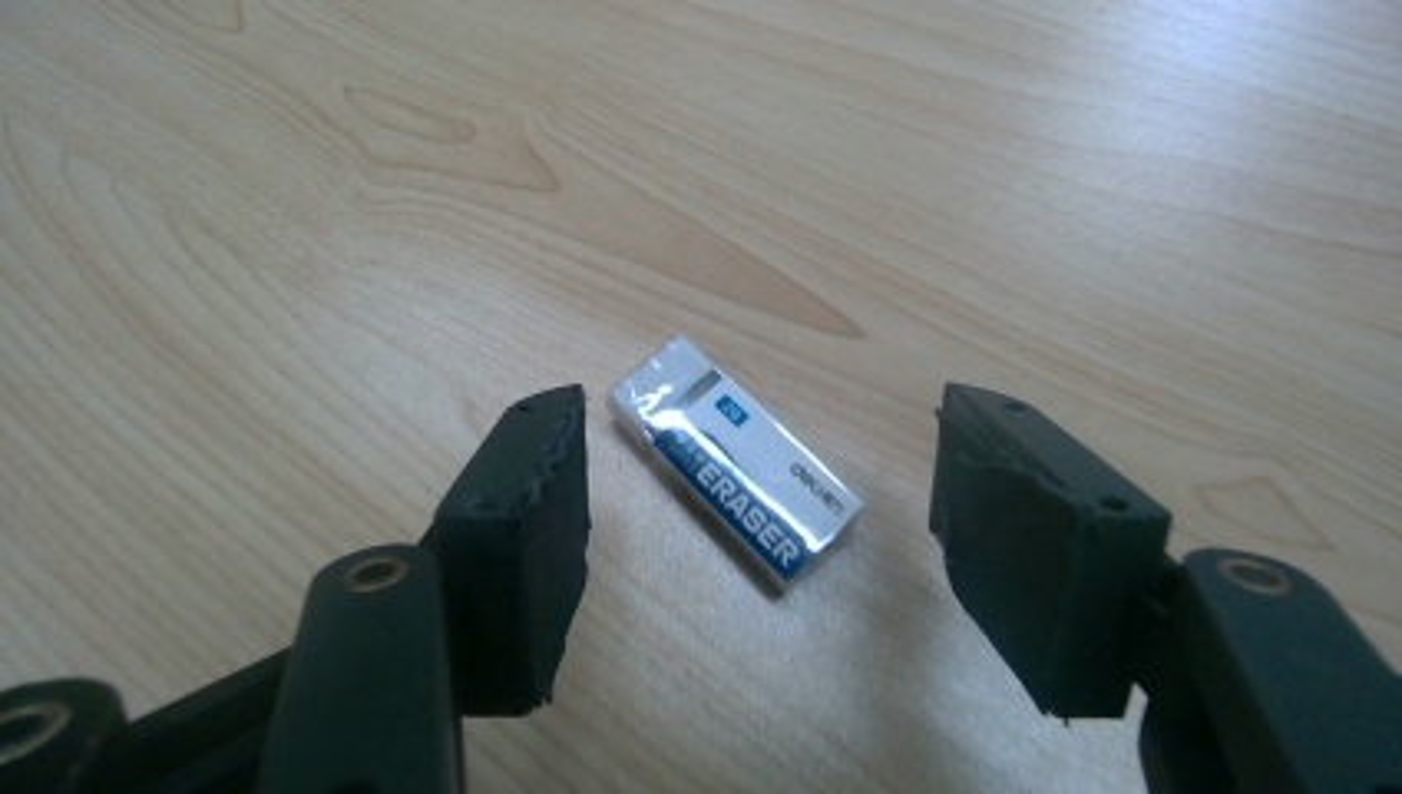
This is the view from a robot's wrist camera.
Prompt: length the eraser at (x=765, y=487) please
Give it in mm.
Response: Based on the photo, the length of the eraser at (x=765, y=487) is estimated at 42 millimeters.

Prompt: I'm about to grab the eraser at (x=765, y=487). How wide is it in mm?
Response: Edge to edge, the eraser at (x=765, y=487) spans 17 millimeters.

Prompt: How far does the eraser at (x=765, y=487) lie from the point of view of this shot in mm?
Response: Measured from the camera, the eraser at (x=765, y=487) is 113 millimeters away.

